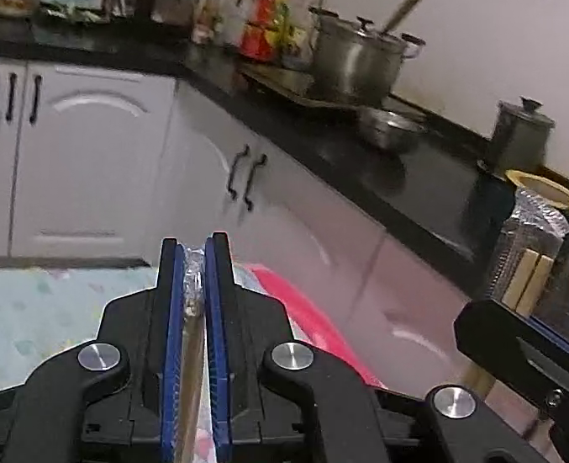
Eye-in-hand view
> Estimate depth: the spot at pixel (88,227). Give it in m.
1.431 m.
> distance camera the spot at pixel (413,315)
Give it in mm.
724 mm.
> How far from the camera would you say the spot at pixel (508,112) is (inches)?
39.1 in.
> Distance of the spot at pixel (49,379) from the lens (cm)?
7.2 cm.
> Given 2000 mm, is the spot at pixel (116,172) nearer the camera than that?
Yes.
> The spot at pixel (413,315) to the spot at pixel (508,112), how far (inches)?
20.7 in.
